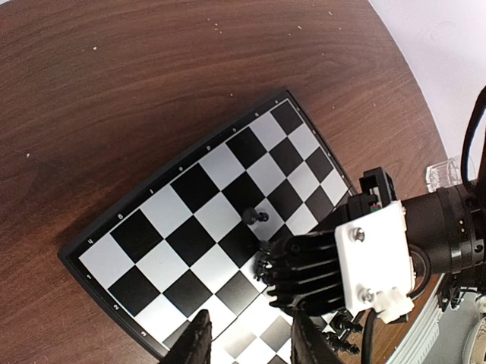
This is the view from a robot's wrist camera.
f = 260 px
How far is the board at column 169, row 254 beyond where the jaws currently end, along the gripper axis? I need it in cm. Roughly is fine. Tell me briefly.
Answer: Approx. 9 centimetres.
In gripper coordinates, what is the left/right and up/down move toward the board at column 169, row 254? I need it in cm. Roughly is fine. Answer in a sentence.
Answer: Go 7 centimetres left and 4 centimetres down.
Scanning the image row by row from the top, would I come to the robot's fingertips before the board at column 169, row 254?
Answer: No.
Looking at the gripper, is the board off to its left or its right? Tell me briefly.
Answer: left
